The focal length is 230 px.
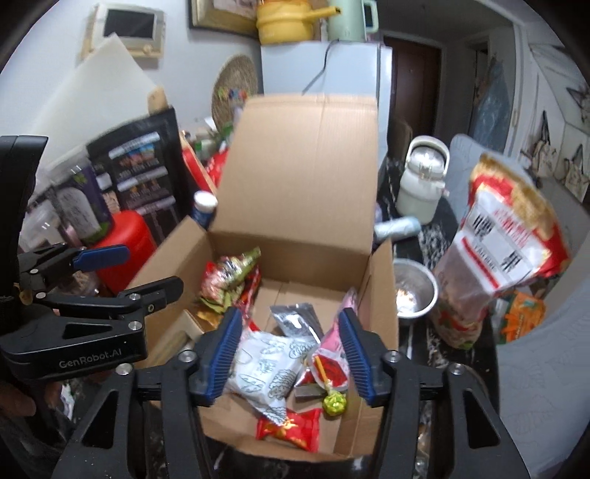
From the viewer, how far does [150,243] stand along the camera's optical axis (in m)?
0.27

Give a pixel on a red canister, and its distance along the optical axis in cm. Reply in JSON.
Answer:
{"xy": [125, 238], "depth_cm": 22.5}

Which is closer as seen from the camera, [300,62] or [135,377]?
[135,377]

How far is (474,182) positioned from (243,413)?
0.39m

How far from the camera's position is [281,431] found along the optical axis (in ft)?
0.56

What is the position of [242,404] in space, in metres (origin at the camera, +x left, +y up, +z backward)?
(0.056, -0.179, -0.219)

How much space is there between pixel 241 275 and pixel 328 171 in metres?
0.18

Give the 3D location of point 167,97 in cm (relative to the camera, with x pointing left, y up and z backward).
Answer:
(32.9, 41.6, -43.9)

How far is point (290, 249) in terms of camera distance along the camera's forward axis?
305 millimetres

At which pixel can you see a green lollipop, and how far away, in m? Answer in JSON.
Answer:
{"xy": [333, 402], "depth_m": 0.197}

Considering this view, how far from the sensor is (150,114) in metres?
0.23

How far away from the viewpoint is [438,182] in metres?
0.38

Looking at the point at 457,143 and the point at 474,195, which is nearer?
the point at 474,195

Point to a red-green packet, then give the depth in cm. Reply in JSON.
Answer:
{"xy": [228, 279], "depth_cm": 27.2}

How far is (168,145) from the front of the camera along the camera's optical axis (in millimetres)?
264

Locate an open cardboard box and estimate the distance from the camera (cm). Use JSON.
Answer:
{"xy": [303, 165], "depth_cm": 30.0}

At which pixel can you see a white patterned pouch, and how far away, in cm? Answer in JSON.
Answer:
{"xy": [265, 368], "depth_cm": 21.2}

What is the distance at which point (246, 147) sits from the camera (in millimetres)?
321

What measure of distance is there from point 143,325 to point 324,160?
28.8 cm

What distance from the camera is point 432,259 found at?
38.2cm

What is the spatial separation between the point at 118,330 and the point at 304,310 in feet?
0.74

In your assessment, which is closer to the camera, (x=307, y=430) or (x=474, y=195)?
(x=307, y=430)

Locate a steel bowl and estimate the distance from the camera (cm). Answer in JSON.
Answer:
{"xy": [414, 291], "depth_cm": 30.6}
